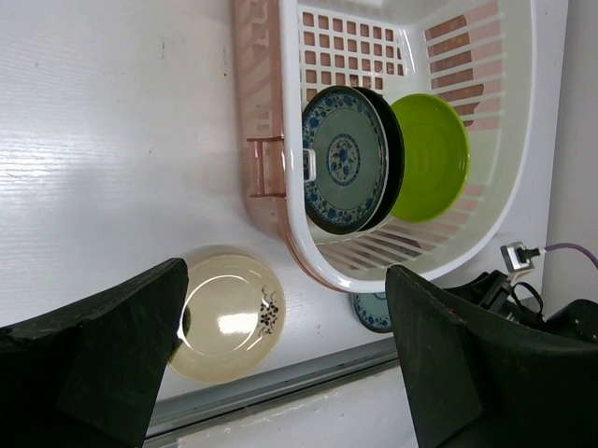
1. For a narrow frame that holds only half the photo, left or right, which half should go in so the lime-green plate @ (434, 134) is included?
right
2. Suppose the left side of the image were blacked out. Would the lime-green plate @ (434, 134) be hidden?
no
